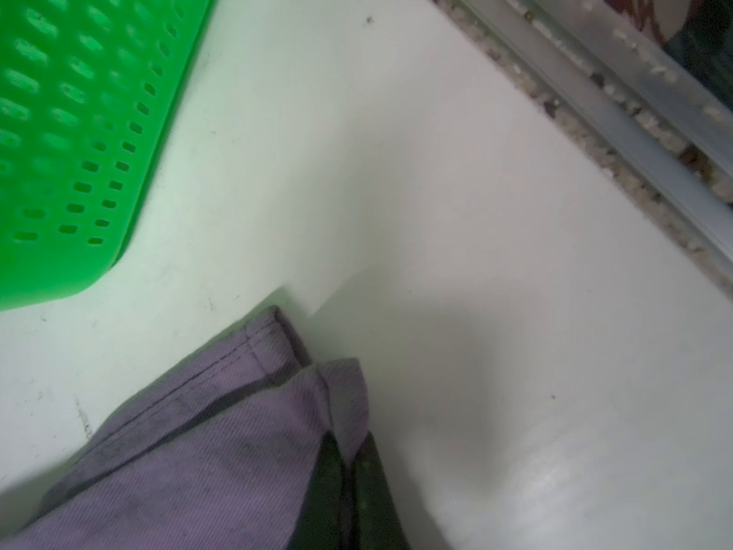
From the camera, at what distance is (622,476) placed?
9.6 cm

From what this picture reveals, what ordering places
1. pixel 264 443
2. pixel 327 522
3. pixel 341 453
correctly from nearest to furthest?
pixel 327 522 → pixel 341 453 → pixel 264 443

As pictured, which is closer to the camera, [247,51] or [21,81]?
[21,81]

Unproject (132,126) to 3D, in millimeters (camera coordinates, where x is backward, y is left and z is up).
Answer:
(-111, 90, 53)

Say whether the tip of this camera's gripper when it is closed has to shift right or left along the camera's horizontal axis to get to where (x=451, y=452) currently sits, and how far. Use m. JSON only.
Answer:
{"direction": "right", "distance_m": 0.034}

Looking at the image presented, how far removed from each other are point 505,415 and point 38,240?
15.9 centimetres

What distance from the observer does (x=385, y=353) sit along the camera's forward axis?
110 mm

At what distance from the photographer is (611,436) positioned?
0.097m

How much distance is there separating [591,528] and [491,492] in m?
0.028

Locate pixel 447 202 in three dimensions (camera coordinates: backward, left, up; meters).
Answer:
(-0.109, -0.028, 0.024)

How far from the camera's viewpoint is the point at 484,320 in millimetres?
105

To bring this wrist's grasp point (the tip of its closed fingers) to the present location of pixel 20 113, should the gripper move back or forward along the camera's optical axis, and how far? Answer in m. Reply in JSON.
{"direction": "back", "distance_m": 0.019}

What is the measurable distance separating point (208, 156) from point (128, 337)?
0.274 feet

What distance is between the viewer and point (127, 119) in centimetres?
10.6

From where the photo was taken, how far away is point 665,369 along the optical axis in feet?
0.312

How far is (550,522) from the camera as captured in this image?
3.87 inches

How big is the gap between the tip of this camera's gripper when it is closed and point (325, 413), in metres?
0.013

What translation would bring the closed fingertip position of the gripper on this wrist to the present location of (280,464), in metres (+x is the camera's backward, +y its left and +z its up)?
(-0.009, 0.024, -0.011)

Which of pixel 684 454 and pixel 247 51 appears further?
pixel 247 51

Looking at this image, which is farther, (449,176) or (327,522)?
(449,176)

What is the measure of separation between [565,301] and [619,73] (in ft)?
0.385

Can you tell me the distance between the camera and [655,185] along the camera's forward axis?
0.118m

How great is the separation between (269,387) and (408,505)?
60 millimetres

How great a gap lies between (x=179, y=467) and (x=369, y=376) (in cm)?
7.8

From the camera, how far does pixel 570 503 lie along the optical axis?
0.098 metres

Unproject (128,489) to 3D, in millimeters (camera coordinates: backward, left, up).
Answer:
(-114, 93, -78)

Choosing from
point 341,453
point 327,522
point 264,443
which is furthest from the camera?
point 264,443
